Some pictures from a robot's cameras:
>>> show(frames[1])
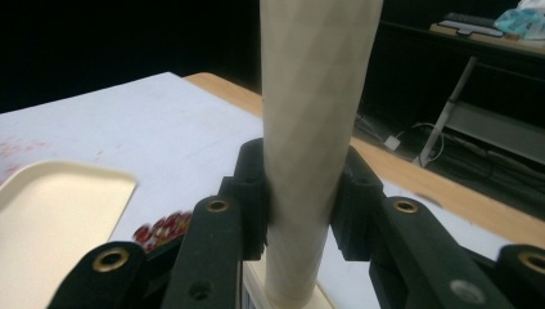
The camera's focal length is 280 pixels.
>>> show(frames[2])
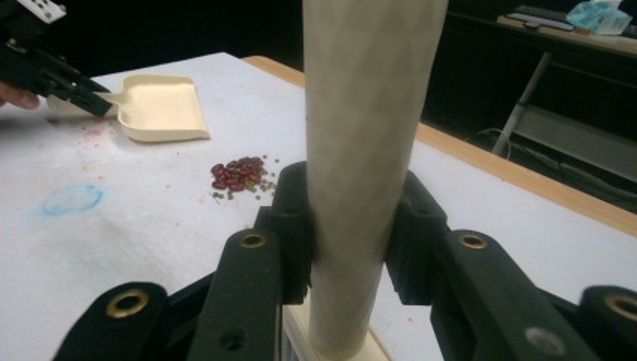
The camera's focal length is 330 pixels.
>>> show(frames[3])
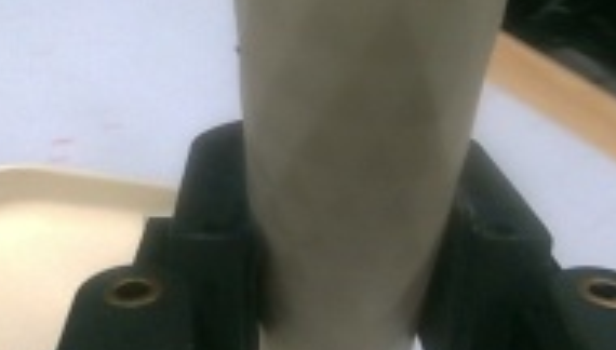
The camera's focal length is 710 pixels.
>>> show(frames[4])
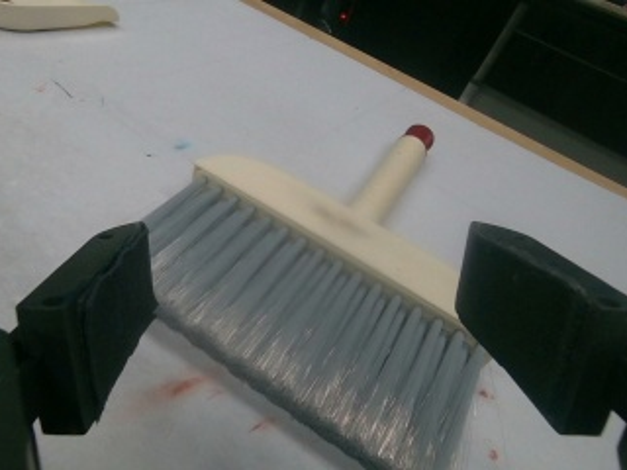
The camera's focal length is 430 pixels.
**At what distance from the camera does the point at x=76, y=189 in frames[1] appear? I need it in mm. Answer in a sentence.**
It's 308mm away.

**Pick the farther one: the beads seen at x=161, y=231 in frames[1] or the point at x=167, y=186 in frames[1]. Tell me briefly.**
The point at x=167, y=186 in frames[1], I'd say.

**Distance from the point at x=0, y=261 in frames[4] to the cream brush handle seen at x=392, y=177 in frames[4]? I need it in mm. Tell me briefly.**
Just about 205mm.

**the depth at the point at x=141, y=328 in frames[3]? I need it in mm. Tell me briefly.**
About 65mm.

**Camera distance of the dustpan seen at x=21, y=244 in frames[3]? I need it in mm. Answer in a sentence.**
It's 259mm away.

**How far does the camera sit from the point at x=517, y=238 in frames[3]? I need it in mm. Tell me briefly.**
Somewhere near 77mm.

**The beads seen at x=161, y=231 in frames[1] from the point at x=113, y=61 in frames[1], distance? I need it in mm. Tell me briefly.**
Around 955mm.

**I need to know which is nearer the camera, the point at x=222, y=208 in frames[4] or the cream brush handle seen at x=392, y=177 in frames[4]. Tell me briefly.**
Going with the point at x=222, y=208 in frames[4].

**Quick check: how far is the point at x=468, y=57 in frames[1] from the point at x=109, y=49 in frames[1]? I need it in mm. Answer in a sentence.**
They're about 1526mm apart.

